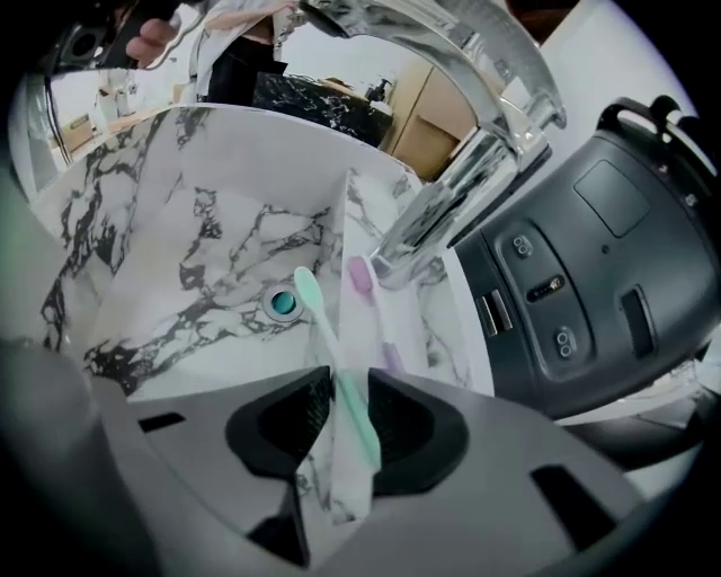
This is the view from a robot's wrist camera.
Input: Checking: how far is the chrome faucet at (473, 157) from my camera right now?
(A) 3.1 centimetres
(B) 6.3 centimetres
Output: (B)
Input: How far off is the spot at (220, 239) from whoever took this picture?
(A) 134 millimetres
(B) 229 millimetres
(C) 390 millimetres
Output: (B)
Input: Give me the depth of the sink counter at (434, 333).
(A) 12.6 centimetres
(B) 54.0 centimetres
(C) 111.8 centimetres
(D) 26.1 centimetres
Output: (A)
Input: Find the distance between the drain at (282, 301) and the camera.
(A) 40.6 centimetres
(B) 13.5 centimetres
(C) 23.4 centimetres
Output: (C)
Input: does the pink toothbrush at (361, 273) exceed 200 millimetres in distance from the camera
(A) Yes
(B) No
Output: (B)
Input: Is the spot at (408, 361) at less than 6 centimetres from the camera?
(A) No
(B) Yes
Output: (A)
